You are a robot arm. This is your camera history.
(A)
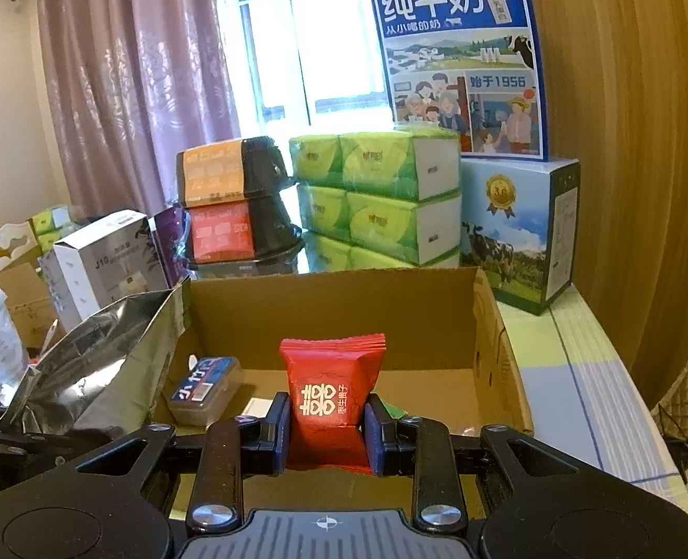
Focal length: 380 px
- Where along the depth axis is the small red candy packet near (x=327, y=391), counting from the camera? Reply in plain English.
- Close to 5.3 inches.
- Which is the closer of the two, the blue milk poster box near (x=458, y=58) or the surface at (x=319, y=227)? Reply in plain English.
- Closer: the blue milk poster box near (x=458, y=58)
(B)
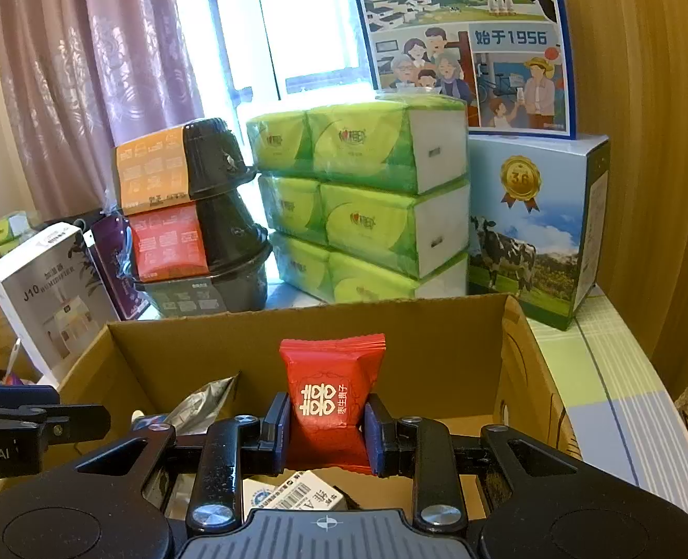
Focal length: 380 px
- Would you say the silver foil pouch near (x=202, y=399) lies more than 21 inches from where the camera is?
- No.
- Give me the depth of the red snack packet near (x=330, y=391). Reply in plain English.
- Roughly 5.3 inches from the viewpoint.
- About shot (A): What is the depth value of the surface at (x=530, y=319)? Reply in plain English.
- Around 19.5 inches.
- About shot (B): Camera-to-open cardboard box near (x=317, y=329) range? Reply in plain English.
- Looks like 10.9 inches.
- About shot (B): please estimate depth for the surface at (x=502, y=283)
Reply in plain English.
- Around 17.1 inches.
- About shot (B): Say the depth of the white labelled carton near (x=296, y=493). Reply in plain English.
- Depth: 8.9 inches.
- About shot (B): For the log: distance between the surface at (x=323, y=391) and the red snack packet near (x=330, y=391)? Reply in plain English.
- Close to 0.1 inches.
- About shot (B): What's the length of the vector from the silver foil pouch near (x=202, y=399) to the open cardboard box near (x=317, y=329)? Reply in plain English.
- It's about 4.0 inches.
